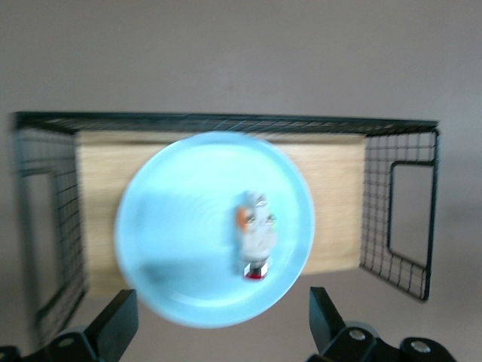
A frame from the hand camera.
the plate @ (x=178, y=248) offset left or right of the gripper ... Left: 6 cm.
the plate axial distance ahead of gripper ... 13 cm.
